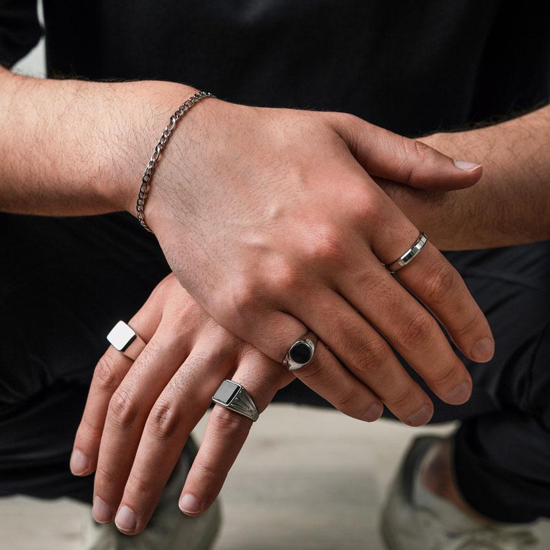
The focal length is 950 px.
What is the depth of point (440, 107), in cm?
56.1
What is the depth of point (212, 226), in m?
0.409
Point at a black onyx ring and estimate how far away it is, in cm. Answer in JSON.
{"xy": [301, 352], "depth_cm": 41.1}
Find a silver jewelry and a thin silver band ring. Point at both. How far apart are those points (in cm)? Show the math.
Silver jewelry: pixel (159, 150), depth ≈ 41.6 cm
Thin silver band ring: pixel (407, 255), depth ≈ 41.1 cm
Difference across the image ≈ 11.8 cm
Depth difference = 41.6 - 41.1 = 0.5 cm
Straight-line distance = √(difference across the image² + depth difference²) = √(11.8² + 0.5²) = 11.8 cm
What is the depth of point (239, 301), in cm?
40.4
